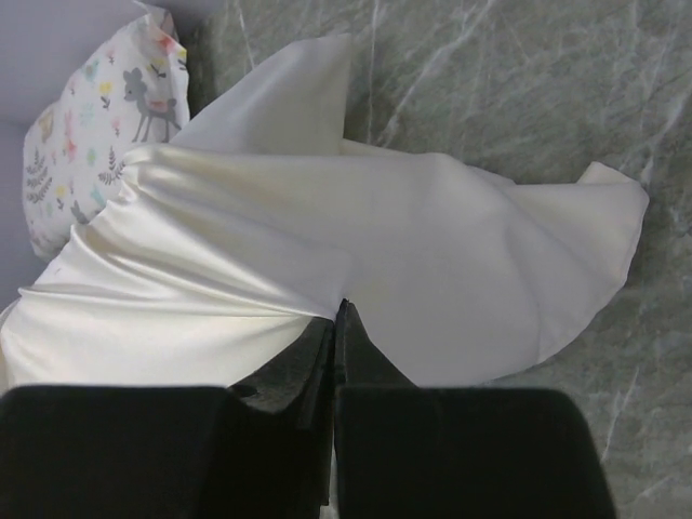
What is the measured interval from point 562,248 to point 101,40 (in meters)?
0.69

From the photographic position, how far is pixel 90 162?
0.60 m

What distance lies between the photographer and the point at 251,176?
237 mm

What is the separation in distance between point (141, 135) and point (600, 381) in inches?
22.19

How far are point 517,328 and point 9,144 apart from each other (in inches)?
38.23

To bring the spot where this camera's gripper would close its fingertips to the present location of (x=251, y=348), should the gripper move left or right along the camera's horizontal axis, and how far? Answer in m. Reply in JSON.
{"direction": "left", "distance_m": 0.043}

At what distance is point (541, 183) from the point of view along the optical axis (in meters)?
0.33

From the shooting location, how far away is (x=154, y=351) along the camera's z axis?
0.728 feet

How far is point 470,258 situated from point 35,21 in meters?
0.68

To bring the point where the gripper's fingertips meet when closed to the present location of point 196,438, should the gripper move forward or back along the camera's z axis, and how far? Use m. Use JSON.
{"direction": "back", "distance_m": 0.118}

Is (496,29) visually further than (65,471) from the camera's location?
Yes

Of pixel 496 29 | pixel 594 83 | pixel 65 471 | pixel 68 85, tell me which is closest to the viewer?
pixel 65 471

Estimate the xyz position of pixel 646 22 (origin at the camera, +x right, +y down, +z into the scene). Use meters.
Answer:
(0.203, -0.164, 0.293)

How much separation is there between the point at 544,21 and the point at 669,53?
93 mm

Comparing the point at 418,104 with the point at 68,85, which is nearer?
the point at 418,104

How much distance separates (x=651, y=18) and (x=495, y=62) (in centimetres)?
10.8

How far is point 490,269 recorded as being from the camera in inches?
10.47

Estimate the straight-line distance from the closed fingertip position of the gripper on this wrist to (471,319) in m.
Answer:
0.14

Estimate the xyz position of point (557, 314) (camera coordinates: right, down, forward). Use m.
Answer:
(0.131, 0.036, 0.273)

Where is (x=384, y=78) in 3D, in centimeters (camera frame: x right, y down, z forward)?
(2.9, -17.8, 42.0)

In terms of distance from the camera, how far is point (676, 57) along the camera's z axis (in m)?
0.28

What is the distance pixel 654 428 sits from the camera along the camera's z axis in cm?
28.4

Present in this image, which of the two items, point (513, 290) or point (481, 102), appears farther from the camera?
point (481, 102)

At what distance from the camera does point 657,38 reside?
0.29 meters

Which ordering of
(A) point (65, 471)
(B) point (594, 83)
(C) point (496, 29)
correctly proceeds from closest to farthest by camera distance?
1. (A) point (65, 471)
2. (B) point (594, 83)
3. (C) point (496, 29)

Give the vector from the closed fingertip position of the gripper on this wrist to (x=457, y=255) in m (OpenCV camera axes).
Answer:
(0.070, -0.020, 0.116)

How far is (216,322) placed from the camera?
0.681ft
